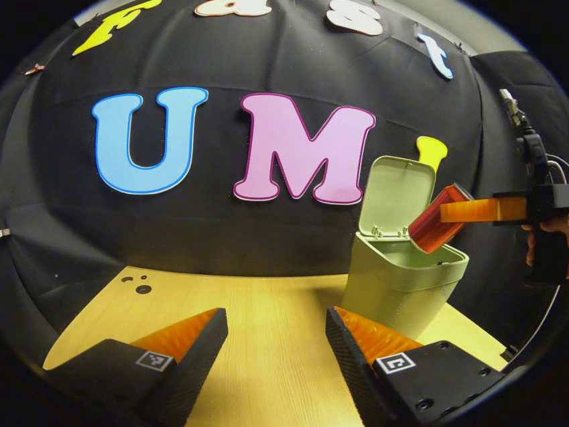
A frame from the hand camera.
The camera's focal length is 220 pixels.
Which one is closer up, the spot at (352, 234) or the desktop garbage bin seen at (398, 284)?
the desktop garbage bin seen at (398, 284)
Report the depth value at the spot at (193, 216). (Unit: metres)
approximately 0.519 metres
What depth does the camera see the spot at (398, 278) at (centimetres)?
approximately 29.9 centimetres
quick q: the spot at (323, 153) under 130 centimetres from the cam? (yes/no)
yes
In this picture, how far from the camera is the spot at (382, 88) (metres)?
approximately 0.484 metres
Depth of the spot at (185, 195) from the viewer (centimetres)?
approximately 48.8 centimetres
